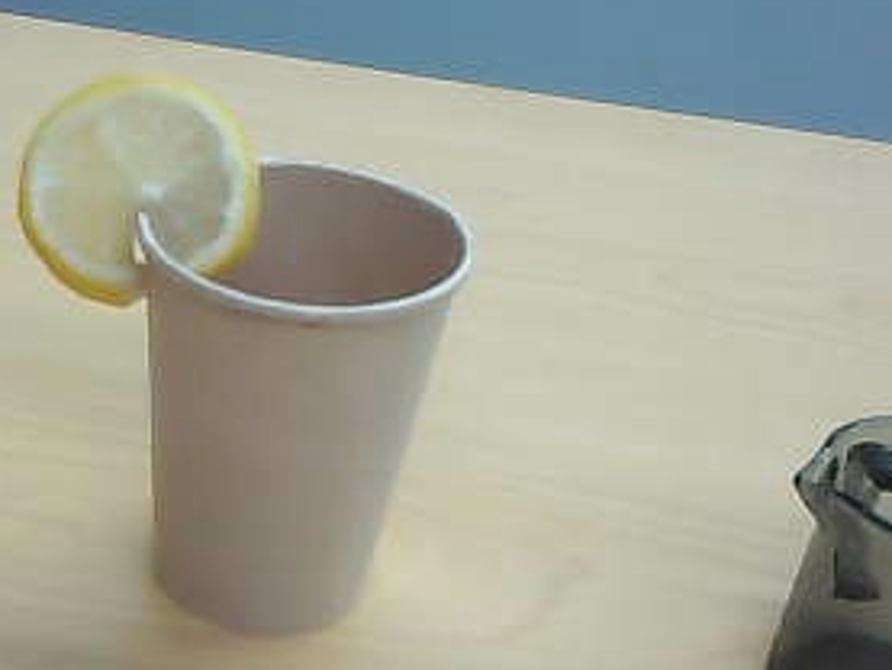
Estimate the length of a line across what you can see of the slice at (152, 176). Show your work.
Real size ≈ 5.3 cm
Endpoints: (20, 224), (250, 142)
Size in the image = √((250 − 20)² + (224 − 142)²) = 244 px
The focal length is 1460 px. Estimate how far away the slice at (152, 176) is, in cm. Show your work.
Depth = focal length × real size / size in the image = 1460 × 5.3 / 244 = 31.7 cm
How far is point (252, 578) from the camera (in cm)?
32.8
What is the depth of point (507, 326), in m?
0.489
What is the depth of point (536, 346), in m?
0.480
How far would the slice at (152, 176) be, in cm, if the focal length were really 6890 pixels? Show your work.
Depth = focal length × real size / size in the image = 6890 × 5.3 / 244 = 149.7 cm
